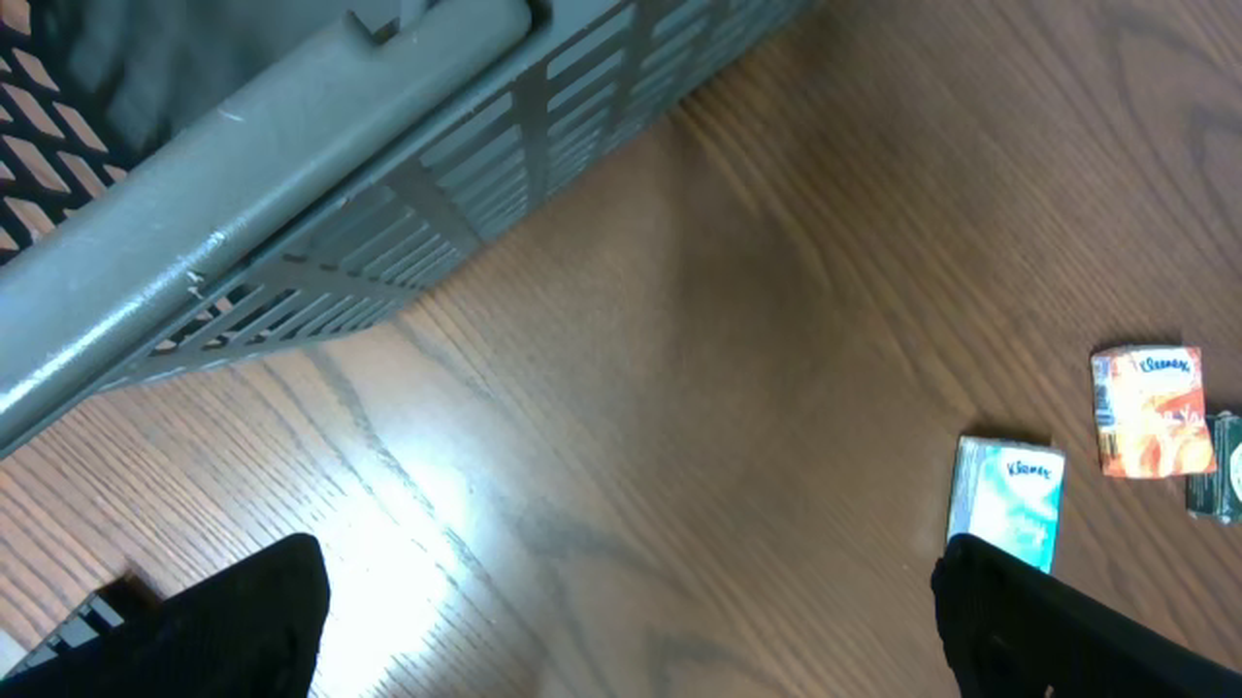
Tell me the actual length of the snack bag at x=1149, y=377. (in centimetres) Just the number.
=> 7.4
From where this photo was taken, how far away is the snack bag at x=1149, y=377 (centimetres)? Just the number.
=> 35.4
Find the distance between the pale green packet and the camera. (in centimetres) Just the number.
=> 34.4
